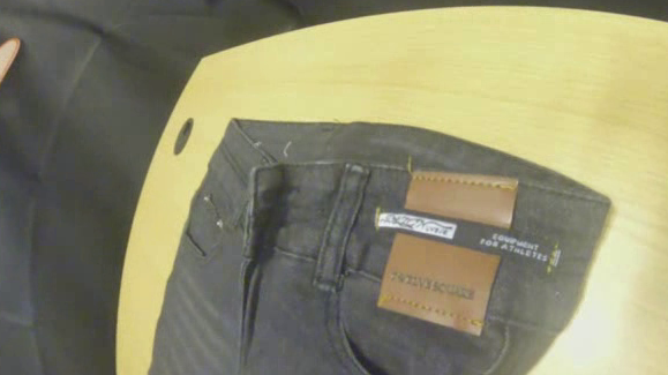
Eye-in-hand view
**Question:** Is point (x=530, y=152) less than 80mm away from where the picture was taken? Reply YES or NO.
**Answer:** NO

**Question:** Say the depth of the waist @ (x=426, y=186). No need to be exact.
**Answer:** 154mm

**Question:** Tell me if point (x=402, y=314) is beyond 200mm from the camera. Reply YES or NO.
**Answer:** NO

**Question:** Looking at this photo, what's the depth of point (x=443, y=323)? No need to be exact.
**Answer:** 127mm

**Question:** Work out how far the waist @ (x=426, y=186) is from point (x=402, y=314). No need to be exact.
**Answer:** 62mm

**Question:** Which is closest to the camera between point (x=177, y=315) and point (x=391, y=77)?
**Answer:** point (x=391, y=77)

